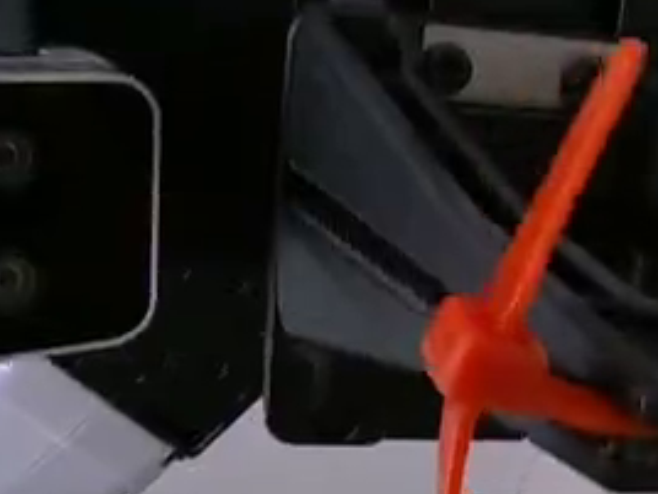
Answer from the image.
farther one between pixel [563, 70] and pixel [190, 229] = pixel [190, 229]
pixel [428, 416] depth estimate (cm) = 16.6
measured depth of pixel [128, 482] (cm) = 25.7
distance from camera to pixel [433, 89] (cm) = 13.1
